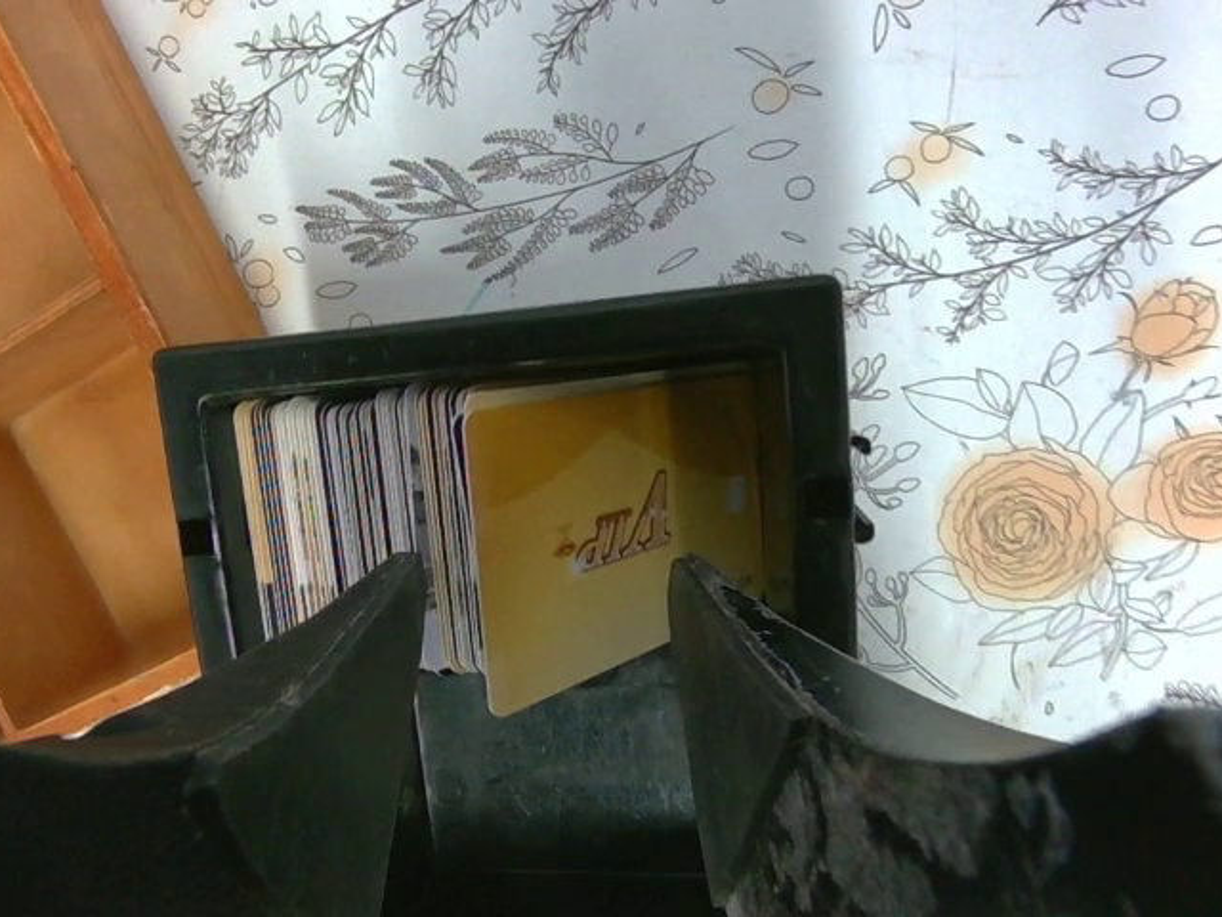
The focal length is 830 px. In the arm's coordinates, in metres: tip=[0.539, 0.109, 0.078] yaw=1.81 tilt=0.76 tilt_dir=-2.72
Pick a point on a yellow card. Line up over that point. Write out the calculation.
Yellow card: pixel (613, 537)
Where the gripper would land: (545, 569)
Offset right in the picture ≈ 0.011 m
Offset up in the picture ≈ 0.003 m
Picture right, in the arm's axes = (cos(yaw), sin(yaw)) = (cos(1.81), sin(1.81)) = (-0.237, 0.972)
Picture up, in the arm's axes = (-sin(yaw), cos(yaw)) = (-0.972, -0.237)
Move = offset right × picture right + offset up × picture up = 0.011 × (-0.237, 0.972) + 0.003 × (-0.972, -0.237) = (-0.006, 0.010) m
New position = tip + move = (0.539, 0.109) + (-0.006, 0.010) = (0.533, 0.119) m
Distance to move = √((-0.006)² + 0.010²) = 0.012 m
Lined up already (within 0.02 m)? 0.012 < 0.02, so yes
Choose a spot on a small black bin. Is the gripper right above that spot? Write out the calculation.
Small black bin: pixel (497, 325)
Where the gripper would land: (545, 569)
Offset right in the picture ≈ -0.006 m
Offset up in the picture ≈ 0.044 m
Picture right, in the arm's axes = (cos(yaw), sin(yaw)) = (cos(1.81), sin(1.81)) = (-0.237, 0.972)
Picture up, in the arm's axes = (-sin(yaw), cos(yaw)) = (-0.972, -0.237)
Move = offset right × picture right + offset up × picture up = -0.006 × (-0.237, 0.972) + 0.044 × (-0.972, -0.237) = (-0.041, -0.016) m
New position = tip + move = (0.539, 0.109) + (-0.041, -0.016) = (0.498, 0.093) m
Distance to move = √((-0.041)² + (-0.016)²) = 0.044 m
Lined up (within 0.02 m)? 0.044 ≥ 0.02, so no
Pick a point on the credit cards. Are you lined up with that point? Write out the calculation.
Credit cards: pixel (346, 518)
Where the gripper would land: (545, 569)
Offset right in the picture ≈ -0.035 m
Offset up in the picture ≈ 0.010 m
Picture right, in the arm's axes = (cos(yaw), sin(yaw)) = (cos(1.81), sin(1.81)) = (-0.237, 0.972)
Picture up, in the arm's axes = (-sin(yaw), cos(yaw)) = (-0.972, -0.237)
Move = offset right × picture right + offset up × picture up = -0.035 × (-0.237, 0.972) + 0.010 × (-0.972, -0.237) = (-0.001, -0.036) m
New position = tip + move = (0.539, 0.109) + (-0.001, -0.036) = (0.538, 0.073) m
Distance to move = √((-0.001)² + (-0.036)²) = 0.036 m
Lined up (within 0.02 m)? 0.036 ≥ 0.02, so no
